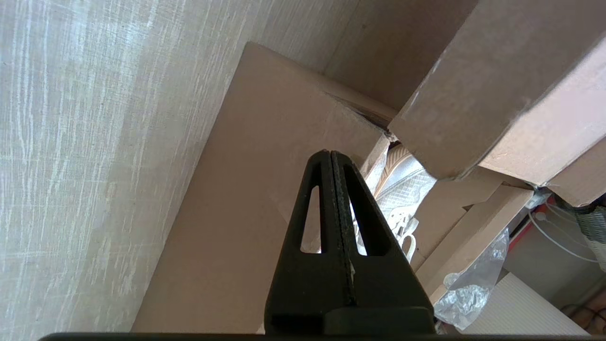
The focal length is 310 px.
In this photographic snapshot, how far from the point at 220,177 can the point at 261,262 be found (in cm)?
7.2

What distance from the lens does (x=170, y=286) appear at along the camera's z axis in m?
0.255

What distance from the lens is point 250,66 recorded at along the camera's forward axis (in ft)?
0.680

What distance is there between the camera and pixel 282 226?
171 mm

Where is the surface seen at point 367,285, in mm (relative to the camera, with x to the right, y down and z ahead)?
(16, 27, 74)

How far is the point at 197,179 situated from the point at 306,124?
117 millimetres

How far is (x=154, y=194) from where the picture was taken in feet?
0.779

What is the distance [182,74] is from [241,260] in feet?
0.420

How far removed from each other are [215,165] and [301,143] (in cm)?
8.5

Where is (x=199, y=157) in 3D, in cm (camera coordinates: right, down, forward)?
(-8.2, -1.4, 24.2)

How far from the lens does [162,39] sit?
184 millimetres

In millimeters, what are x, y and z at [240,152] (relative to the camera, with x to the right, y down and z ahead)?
(-42, -15, 205)

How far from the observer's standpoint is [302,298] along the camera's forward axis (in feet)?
0.231

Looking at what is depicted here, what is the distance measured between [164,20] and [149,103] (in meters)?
0.054

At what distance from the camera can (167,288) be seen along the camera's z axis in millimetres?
259

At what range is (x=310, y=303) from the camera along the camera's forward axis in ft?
0.226

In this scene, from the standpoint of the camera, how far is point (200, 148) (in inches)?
9.37
